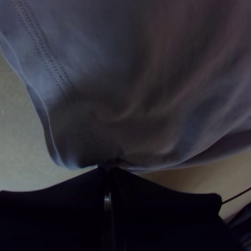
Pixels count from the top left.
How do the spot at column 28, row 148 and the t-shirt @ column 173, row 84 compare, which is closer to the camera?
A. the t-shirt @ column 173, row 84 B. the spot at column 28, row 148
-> A. the t-shirt @ column 173, row 84
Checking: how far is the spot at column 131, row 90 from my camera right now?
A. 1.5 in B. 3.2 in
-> B. 3.2 in
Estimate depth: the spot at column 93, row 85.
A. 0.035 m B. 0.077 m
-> B. 0.077 m
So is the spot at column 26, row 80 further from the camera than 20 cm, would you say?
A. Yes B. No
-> B. No
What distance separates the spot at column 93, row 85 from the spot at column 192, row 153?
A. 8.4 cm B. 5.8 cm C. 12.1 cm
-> A. 8.4 cm
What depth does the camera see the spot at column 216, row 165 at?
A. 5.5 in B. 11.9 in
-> A. 5.5 in
